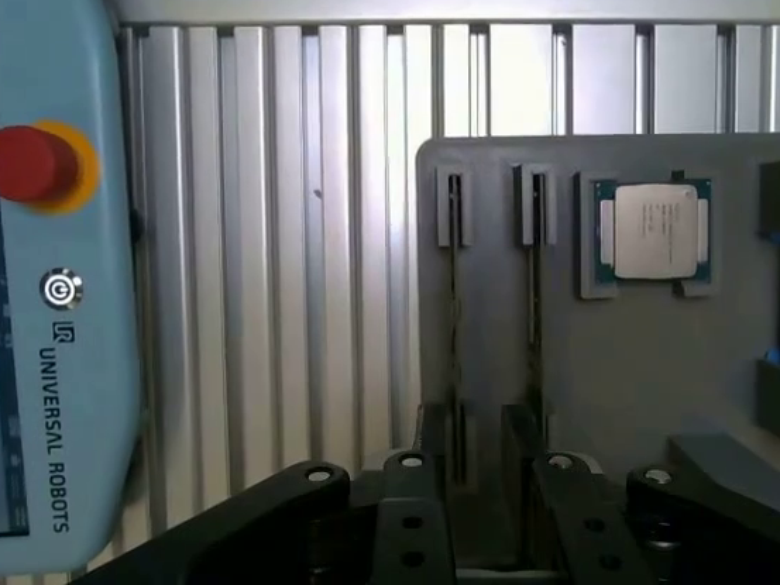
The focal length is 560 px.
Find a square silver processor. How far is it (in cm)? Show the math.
Pixel: (653, 233)
Opposite edges: (601, 231), (707, 231)
Size in the image = 707 − 601 = 106 px
Physical size ≈ 4.8 cm
Distance = focal length × physical size / size in the image = 560 × 4.8 / 106 = 25.4 cm
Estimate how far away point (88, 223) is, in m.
0.227
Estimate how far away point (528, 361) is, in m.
0.263
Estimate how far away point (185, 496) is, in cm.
27.3
